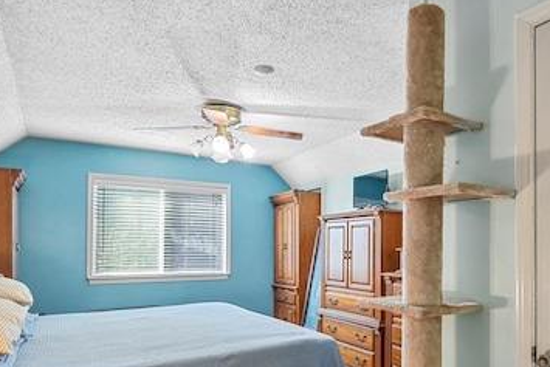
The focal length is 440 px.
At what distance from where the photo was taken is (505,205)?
1492 mm

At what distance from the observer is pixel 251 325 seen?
10.2 feet

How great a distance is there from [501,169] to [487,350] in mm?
680

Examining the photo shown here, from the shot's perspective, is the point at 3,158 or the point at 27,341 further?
the point at 3,158

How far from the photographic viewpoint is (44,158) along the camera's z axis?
477cm

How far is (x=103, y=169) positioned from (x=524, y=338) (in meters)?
4.50

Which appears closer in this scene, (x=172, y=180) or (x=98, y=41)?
(x=98, y=41)

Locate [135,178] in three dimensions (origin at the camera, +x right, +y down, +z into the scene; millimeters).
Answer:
(-1463, -14, 5096)

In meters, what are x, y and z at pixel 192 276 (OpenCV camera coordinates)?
(-0.93, 1.11, 5.25)

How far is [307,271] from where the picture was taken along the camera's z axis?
16.7 ft

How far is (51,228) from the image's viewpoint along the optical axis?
4718mm

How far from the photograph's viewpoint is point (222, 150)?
336cm

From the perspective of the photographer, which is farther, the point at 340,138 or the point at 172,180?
the point at 172,180

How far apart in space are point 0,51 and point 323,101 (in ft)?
6.25

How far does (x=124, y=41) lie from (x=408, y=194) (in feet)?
5.85

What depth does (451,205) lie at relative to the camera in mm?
1746

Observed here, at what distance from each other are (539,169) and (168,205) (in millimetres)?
4433

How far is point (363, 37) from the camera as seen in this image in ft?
7.73

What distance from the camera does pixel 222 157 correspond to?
3.41 m

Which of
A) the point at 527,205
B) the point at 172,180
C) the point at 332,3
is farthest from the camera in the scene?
the point at 172,180

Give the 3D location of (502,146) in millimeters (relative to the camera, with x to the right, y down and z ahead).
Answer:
(834, -135, 1539)

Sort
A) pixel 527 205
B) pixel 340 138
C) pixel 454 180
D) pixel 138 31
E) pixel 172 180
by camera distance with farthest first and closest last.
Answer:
1. pixel 172 180
2. pixel 340 138
3. pixel 138 31
4. pixel 454 180
5. pixel 527 205

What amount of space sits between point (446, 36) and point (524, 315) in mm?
1172
